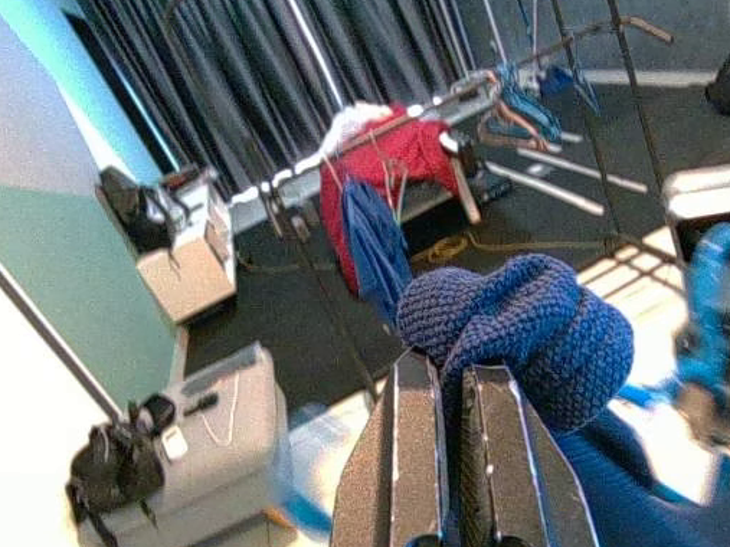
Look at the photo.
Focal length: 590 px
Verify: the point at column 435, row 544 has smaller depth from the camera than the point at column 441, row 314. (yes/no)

yes

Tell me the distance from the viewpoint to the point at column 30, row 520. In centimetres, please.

116.2 centimetres

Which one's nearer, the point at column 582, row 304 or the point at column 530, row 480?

the point at column 530, row 480

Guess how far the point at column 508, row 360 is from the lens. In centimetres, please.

9.4 centimetres

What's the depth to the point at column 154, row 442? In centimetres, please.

137.9 centimetres

